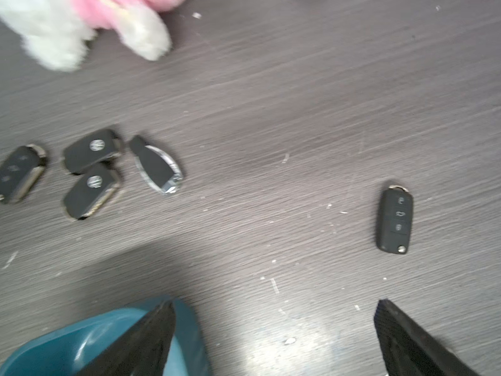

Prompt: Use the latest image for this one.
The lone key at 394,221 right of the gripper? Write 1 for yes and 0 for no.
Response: 1

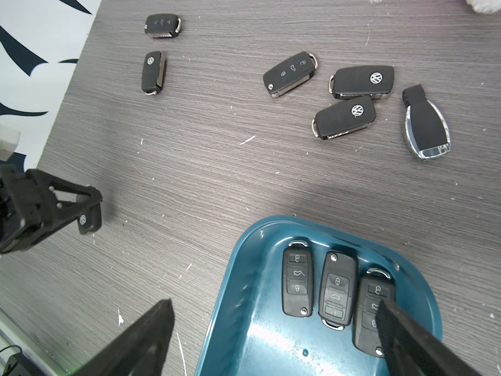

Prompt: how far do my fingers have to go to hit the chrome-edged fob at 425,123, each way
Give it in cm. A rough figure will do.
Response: right: 14; up: 5; forward: 15

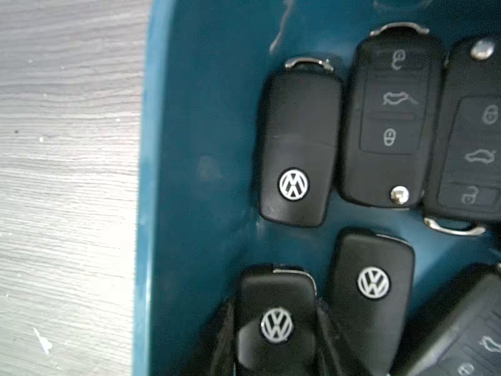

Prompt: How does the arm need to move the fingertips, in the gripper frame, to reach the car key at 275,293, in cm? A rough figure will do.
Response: left: 0; up: 2; back: 1

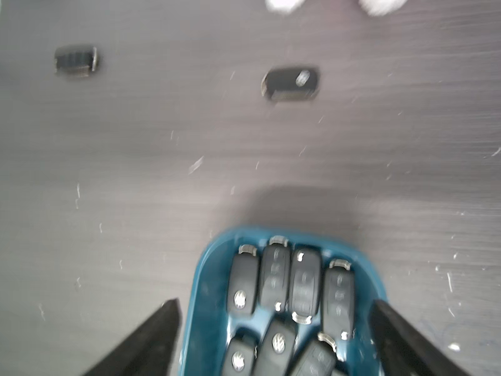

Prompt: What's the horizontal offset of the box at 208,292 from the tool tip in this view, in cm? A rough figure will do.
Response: left: 7

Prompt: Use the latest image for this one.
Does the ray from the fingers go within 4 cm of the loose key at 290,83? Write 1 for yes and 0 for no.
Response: 0

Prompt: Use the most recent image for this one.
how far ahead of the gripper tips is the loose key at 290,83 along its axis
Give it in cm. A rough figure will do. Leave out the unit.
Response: 22

